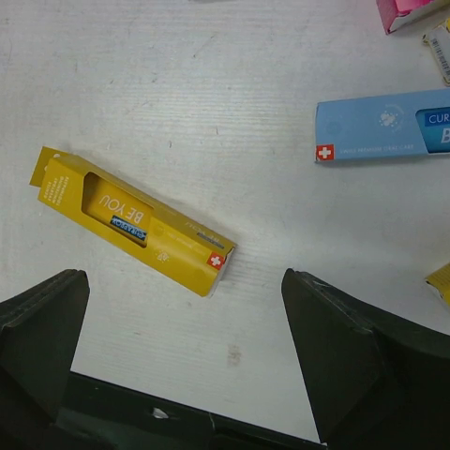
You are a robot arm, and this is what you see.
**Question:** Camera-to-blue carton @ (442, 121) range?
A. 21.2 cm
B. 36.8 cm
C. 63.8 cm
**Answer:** A

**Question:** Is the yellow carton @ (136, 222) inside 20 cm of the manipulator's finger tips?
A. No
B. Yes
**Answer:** B

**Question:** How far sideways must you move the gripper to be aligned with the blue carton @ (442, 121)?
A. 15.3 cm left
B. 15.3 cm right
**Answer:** B

